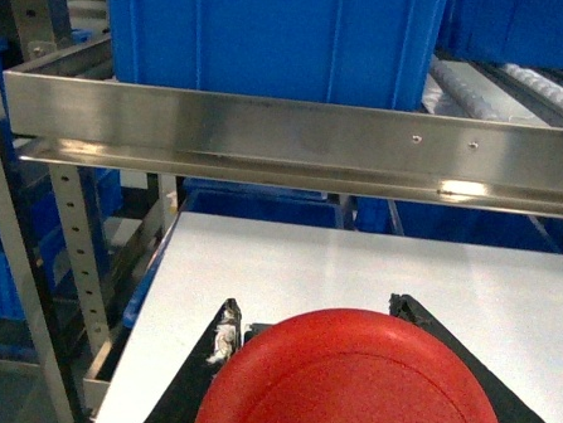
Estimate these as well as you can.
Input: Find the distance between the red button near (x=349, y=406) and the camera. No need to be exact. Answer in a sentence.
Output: It's 0.06 metres away.
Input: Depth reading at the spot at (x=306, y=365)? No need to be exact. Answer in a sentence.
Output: The camera is 0.07 metres from the spot at (x=306, y=365).
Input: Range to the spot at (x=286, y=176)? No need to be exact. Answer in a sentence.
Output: The camera is 0.54 metres from the spot at (x=286, y=176).
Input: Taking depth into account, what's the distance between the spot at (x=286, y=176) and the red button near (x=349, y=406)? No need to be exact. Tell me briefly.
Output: roughly 0.48 metres
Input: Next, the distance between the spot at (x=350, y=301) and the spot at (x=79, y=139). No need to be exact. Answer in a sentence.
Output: My estimate is 0.33 metres.
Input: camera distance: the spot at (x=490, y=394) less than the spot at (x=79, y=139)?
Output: yes
